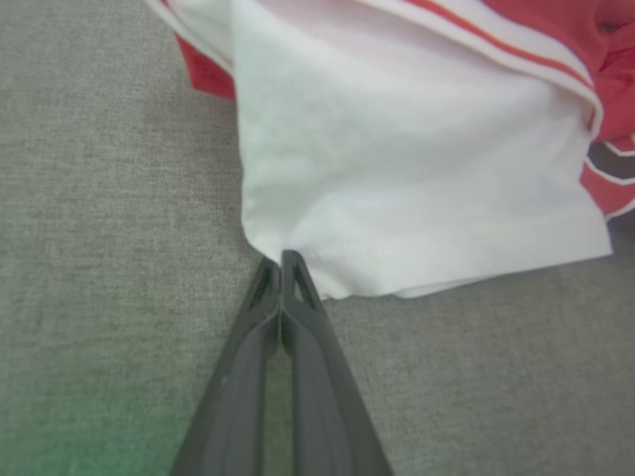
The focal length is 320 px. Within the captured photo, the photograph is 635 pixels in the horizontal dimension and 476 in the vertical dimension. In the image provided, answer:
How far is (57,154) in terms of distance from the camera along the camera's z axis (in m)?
0.094

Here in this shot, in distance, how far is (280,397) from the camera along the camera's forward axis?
0.085m

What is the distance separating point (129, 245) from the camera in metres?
0.090

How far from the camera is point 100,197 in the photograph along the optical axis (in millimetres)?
93

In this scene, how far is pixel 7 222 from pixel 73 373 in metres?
0.049

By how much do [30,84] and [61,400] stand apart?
10.9 cm

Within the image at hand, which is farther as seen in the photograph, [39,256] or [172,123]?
[172,123]

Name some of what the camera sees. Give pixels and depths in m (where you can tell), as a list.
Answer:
- worktop [18, 231]: 0.081 m
- white sleeve [381, 164]

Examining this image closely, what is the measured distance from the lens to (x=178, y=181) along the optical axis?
104 mm

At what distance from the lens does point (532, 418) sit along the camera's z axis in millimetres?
112

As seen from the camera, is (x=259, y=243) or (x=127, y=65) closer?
(x=259, y=243)

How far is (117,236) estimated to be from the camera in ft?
0.294

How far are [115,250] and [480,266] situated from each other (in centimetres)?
11.6

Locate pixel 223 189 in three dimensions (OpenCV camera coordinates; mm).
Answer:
(-32, -17, 108)

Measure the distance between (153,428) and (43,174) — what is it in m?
0.084

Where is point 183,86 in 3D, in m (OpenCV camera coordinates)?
(-0.053, -0.061, 0.123)

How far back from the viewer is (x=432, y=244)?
10.8cm

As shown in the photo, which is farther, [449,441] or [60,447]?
[449,441]
